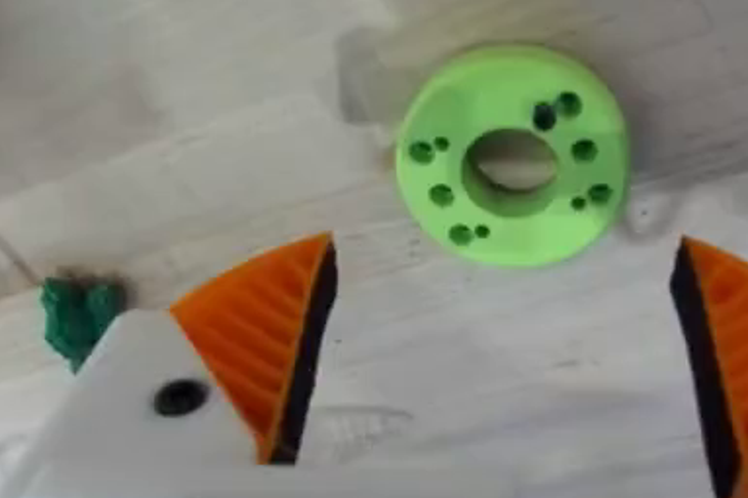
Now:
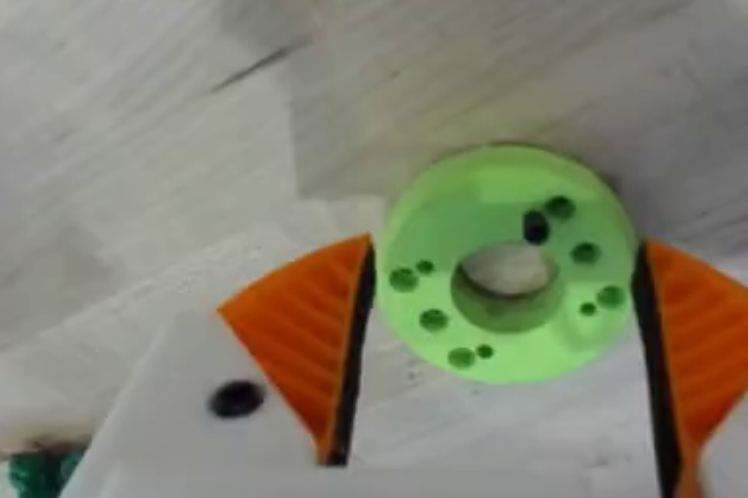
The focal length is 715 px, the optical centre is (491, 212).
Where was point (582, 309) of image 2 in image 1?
[574, 202]
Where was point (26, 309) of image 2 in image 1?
[80, 142]
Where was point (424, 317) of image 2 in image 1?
[434, 191]
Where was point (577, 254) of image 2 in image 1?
[576, 149]
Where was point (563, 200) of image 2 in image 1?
[573, 96]
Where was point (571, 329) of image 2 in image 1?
[562, 219]
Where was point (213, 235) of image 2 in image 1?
[258, 95]
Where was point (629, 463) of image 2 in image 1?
[599, 367]
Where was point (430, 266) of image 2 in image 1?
[446, 143]
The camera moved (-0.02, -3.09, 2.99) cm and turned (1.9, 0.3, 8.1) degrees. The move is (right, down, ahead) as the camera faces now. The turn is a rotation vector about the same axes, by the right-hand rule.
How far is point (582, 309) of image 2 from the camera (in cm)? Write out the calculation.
In image 1: (574, 202)
Lens distortion: small
Corrected for the turn = (574, 202) rotated by (-1.9, -0.3, -8.1) degrees = (570, 214)
Parallax in y = 214 − 309 = -95 px
Pixels from centre = 214 − 212 = 2 px
Depth = (focal length × move down − pixels from centre × move ahead) ÷ parallax = (715 × (-3.09) − 2 × 2.99) ÷ (-95) = (-2209.35 − 5.98) ÷ (-95) = -2215.33 ÷ (-95) = 23.3 cm
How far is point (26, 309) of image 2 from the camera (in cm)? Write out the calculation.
In image 1: (80, 142)
Lens distortion: small
Corrected for the turn = (80, 142) rotated by (-1.9, -0.3, -8.1) degrees = (71, 225)
Parallax in y = 225 − 309 = -84 px
Pixels from centre = 225 − 212 = 13 px
Depth = (focal length × move down − pixels from centre × move ahead) ÷ parallax = (715 × (-3.09) − 13 × 2.99) ÷ (-84) = (-2209.35 − 38.87) ÷ (-84) = -2248.22 ÷ (-84) = 26.8 cm
